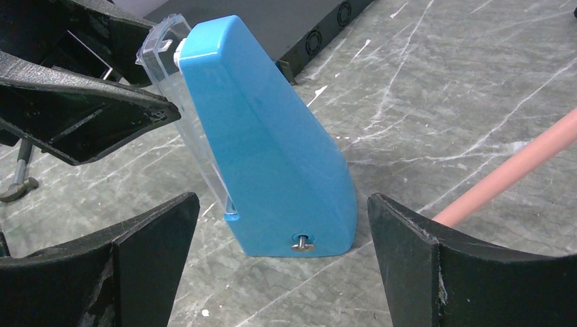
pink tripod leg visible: yes
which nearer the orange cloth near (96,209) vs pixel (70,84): not visible
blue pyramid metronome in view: yes
